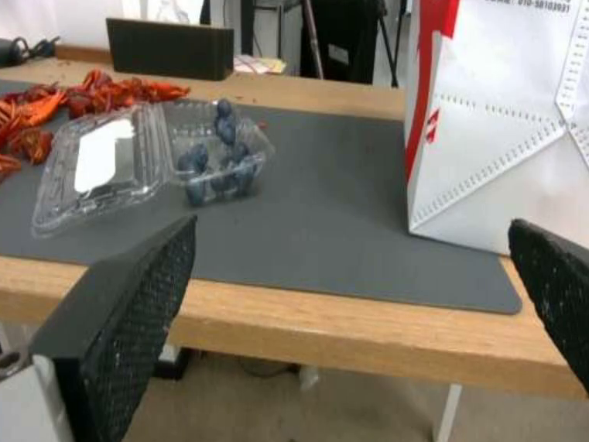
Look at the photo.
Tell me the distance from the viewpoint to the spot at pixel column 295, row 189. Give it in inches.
15.8 in.
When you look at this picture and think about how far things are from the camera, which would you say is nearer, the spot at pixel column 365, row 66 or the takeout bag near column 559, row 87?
The takeout bag near column 559, row 87.
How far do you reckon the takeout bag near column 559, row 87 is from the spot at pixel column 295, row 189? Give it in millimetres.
245 mm.
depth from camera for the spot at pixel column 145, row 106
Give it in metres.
0.477 m.
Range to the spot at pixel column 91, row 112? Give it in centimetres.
52.3 cm.
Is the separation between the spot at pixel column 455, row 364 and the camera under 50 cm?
Yep.
